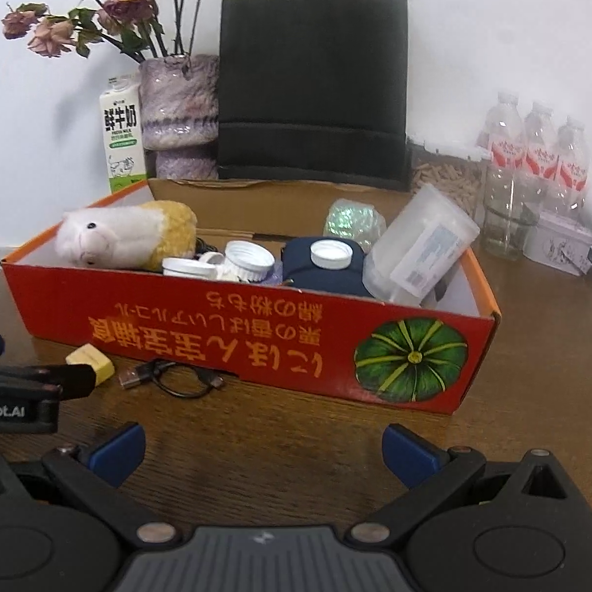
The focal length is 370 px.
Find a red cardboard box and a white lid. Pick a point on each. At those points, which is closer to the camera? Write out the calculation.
Red cardboard box: at (363, 349), depth: about 18.0 cm
White lid: at (328, 254), depth: about 25.3 cm
Comparison: 18.0 < 25.3
Closer: red cardboard box
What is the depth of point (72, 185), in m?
0.710
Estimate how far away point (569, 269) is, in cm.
36.4
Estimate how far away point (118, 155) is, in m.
0.524
